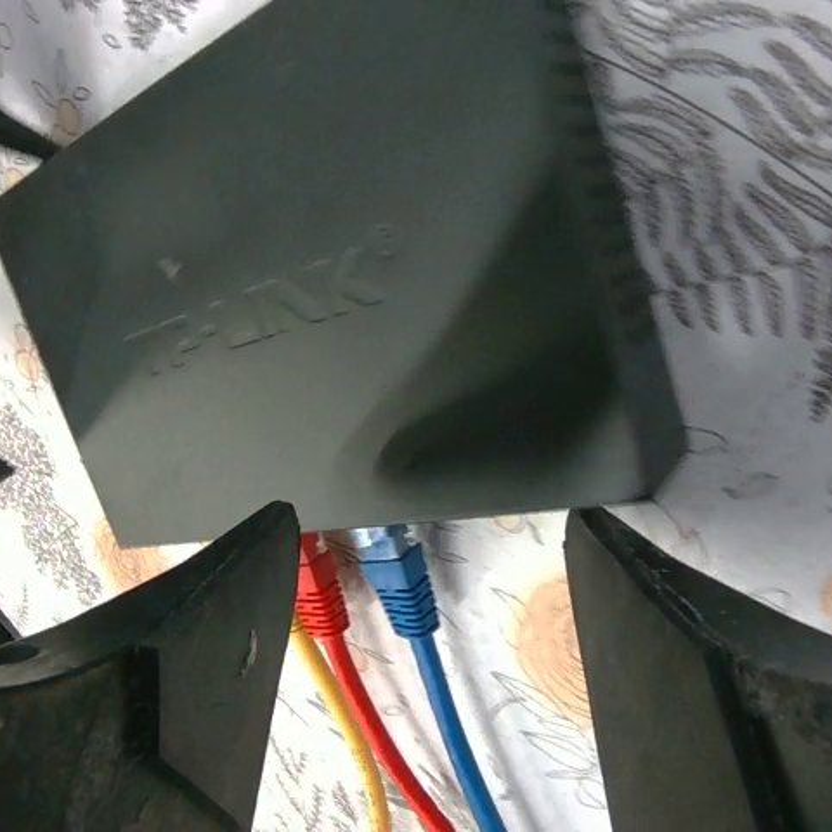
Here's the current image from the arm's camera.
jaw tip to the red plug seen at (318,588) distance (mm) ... 55
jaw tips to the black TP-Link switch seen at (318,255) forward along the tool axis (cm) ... 3.3
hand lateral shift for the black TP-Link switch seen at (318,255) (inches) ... 0.8 to the left
